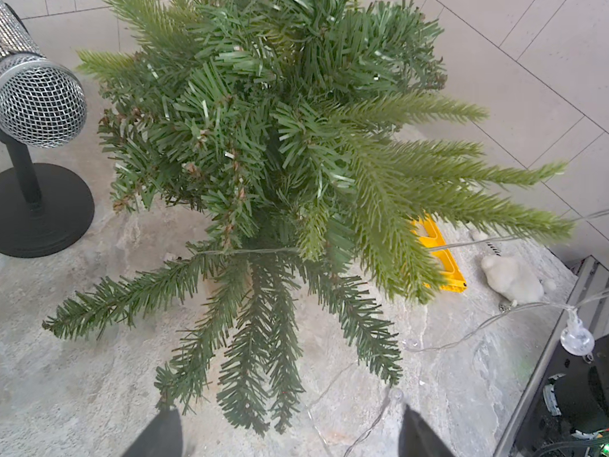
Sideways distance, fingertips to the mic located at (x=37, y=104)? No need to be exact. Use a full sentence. Compared with the fingertips, the mic located at (x=37, y=104) sits off to the side by 0.15 meters left.
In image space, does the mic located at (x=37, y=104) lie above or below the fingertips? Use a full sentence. The mic located at (x=37, y=104) appears above the fingertips in the camera image.
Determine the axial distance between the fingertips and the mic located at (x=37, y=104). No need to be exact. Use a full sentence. Measured along the approach axis, the fingertips are short of the mic located at (x=37, y=104) by 0.16 meters.
